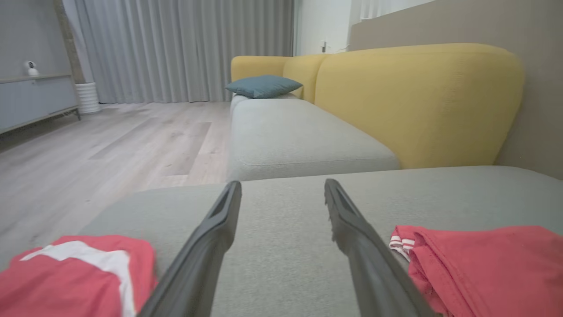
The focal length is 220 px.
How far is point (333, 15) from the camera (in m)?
1.93
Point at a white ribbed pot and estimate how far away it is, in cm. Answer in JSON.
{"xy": [87, 97], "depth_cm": 251.1}
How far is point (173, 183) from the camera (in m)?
1.15
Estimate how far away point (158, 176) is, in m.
1.22
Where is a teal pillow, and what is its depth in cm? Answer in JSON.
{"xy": [263, 86], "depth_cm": 164.1}
